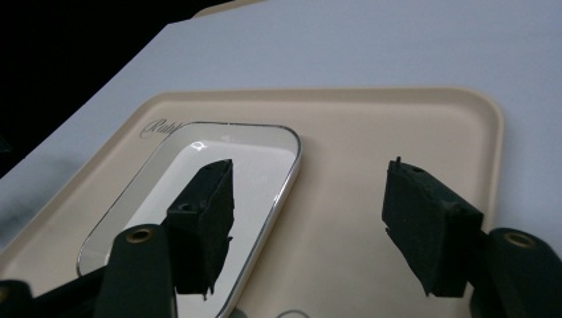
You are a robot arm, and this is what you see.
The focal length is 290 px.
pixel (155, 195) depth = 258 millimeters
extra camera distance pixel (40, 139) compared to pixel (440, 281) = 437 millimeters
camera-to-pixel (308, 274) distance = 157 millimeters
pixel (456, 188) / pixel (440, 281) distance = 94 millimeters
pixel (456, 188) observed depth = 152 millimeters
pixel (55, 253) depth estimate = 269 millimeters
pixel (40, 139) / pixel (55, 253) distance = 351 millimeters
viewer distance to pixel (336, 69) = 265 millimeters
